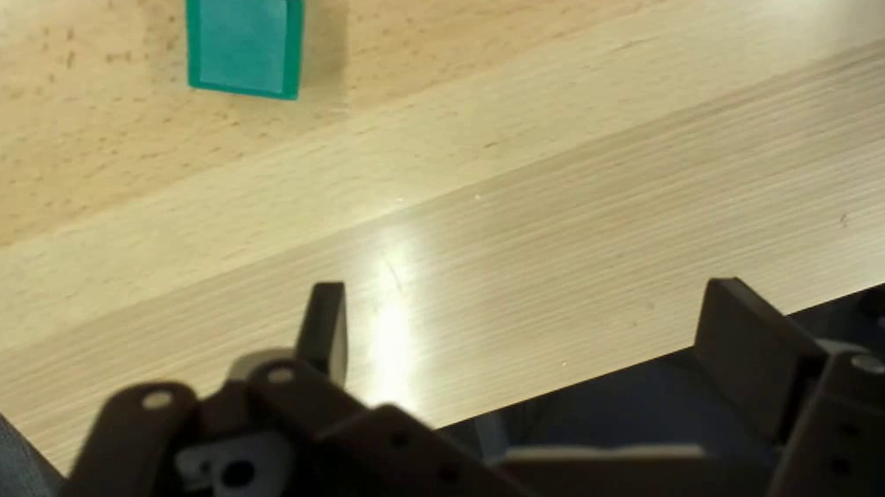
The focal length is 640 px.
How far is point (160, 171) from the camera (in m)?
0.240
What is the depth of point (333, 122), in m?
0.237
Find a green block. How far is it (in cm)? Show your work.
Location: (244, 8)
Edge pixels: (187, 30), (302, 36)
Size in pixels = sqrt((302 - 187)**2 + (36 - 30)**2) = 115 px
Actual size ~ 3.4 cm
Depth = focal length * actual size / size in pixels = 640 * 3.4 / 115 = 18.9 cm
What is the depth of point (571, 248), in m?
0.278
